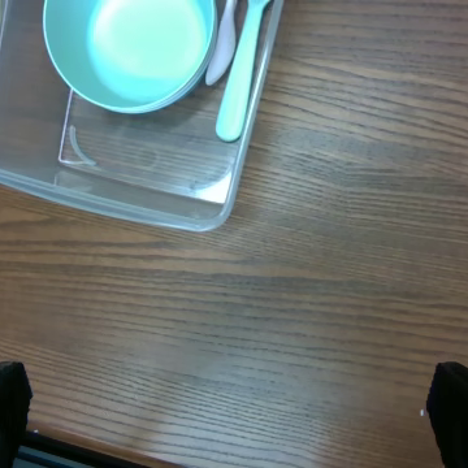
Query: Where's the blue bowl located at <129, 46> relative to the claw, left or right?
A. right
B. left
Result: B. left
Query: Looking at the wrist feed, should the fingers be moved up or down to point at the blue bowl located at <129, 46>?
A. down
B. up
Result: B. up
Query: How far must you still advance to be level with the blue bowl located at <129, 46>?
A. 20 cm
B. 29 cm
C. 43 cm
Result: B. 29 cm
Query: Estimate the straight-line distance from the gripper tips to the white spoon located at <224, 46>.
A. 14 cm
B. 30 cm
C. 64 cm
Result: B. 30 cm
